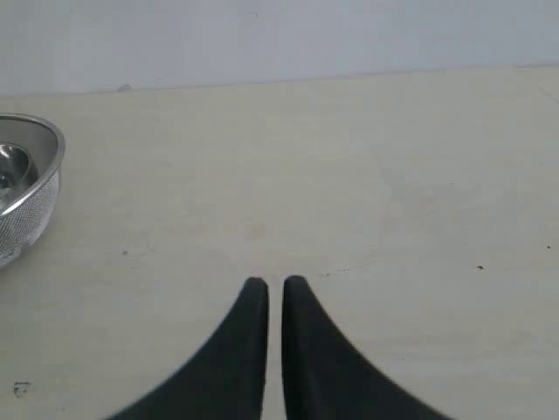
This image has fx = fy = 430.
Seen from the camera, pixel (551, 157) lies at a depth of 18.8 inches.
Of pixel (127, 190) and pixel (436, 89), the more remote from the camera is pixel (436, 89).
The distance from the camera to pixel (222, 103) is 25.0 inches.
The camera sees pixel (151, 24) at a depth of 23.8 inches.
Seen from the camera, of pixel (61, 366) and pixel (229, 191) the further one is pixel (229, 191).
